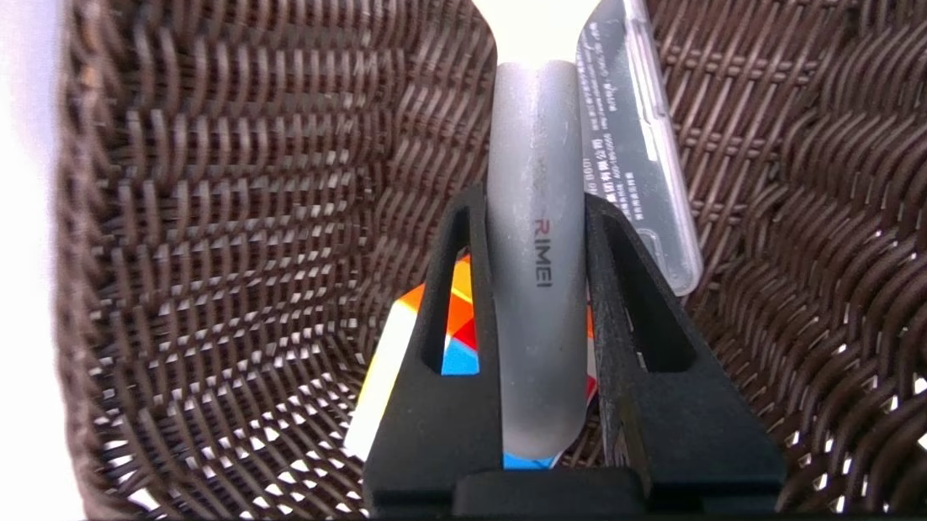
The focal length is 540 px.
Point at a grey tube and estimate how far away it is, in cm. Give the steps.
Position in the image: (533, 165)
Opposite edges: (532, 65), (540, 457)
Size in the image = sqrt((540 - 532)**2 + (457 - 65)**2) = 392 px
Real size ~ 11.2 cm
Depth = focal length * real size / size in the image = 540 * 11.2 / 392 = 15.4 cm
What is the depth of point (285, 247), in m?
0.20
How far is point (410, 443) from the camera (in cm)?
9.2
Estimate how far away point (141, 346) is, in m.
0.17
